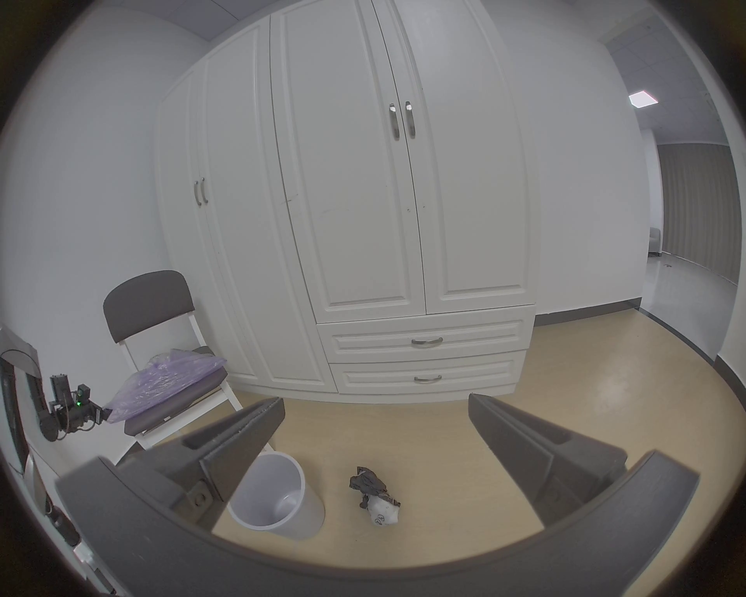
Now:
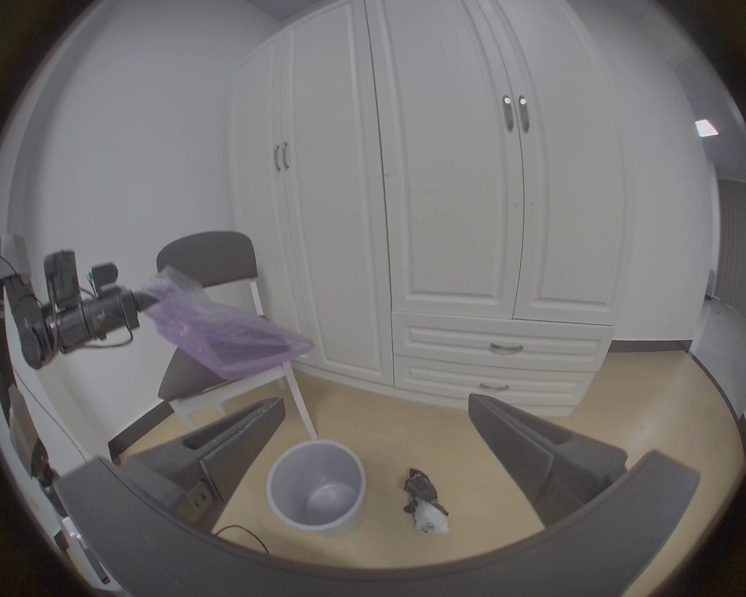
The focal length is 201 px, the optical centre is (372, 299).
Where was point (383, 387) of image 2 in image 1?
[329, 394]
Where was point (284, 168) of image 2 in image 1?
[204, 203]
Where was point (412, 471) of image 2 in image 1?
[358, 469]
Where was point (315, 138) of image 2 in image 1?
[227, 172]
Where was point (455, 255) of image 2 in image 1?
[360, 265]
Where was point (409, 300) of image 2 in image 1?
[329, 312]
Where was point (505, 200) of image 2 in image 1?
[398, 207]
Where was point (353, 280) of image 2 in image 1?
[278, 301]
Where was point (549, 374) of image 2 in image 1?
[478, 359]
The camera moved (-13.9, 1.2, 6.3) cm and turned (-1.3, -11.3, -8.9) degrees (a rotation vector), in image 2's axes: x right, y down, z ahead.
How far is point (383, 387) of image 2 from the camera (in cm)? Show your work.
Match in image 1: (329, 394)
Lens distortion: too large to triangulate
Depth by eye ≈ 86.3 cm
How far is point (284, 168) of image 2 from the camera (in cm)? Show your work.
Match in image 1: (204, 203)
Lens distortion: too large to triangulate
Depth by eye ≈ 65.6 cm
